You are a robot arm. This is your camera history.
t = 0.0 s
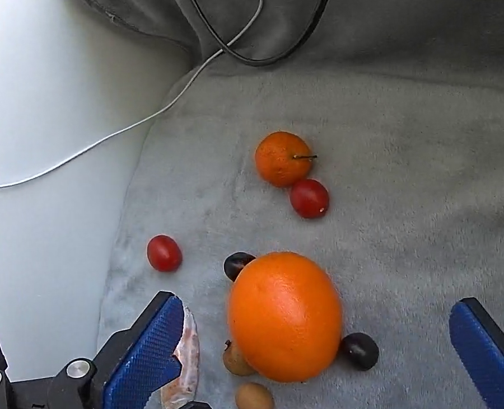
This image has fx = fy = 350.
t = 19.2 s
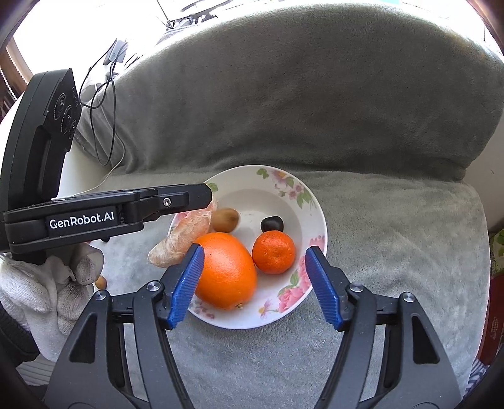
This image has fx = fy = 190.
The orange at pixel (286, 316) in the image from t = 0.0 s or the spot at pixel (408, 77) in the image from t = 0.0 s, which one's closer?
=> The orange at pixel (286, 316) in the image from t = 0.0 s
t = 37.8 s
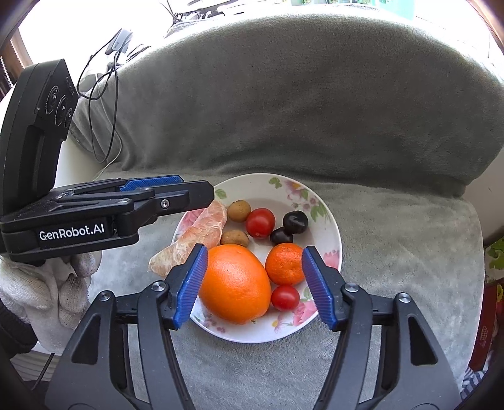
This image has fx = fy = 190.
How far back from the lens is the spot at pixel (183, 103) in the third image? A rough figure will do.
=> About 21cm
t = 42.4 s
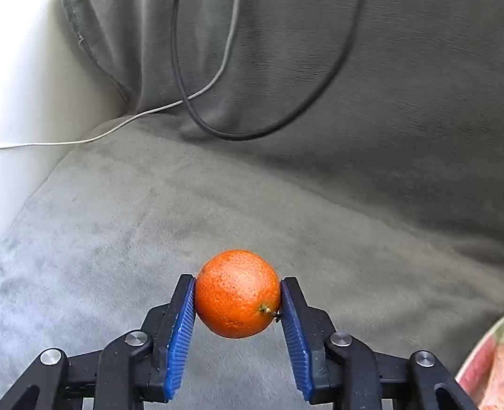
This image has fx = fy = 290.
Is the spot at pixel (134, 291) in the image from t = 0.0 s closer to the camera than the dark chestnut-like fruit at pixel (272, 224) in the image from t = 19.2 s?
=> No
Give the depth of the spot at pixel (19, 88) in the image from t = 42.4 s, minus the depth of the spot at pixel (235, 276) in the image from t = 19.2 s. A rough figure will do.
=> 7cm
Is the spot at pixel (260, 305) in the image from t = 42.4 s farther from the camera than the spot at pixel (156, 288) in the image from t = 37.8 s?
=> Yes
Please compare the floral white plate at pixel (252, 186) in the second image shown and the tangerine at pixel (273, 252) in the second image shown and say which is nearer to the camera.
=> The tangerine
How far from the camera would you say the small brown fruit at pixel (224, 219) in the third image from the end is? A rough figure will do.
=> About 20cm
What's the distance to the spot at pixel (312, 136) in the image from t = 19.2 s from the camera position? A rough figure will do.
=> About 21cm
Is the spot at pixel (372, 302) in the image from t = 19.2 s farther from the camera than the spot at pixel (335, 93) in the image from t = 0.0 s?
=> No
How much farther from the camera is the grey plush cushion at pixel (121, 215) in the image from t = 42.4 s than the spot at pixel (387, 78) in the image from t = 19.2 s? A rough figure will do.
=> 11cm
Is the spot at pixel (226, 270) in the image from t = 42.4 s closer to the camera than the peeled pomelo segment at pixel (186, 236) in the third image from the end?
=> Yes
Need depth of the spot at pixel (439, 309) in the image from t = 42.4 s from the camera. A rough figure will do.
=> About 15cm
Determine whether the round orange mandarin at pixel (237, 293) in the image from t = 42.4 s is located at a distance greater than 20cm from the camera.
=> No
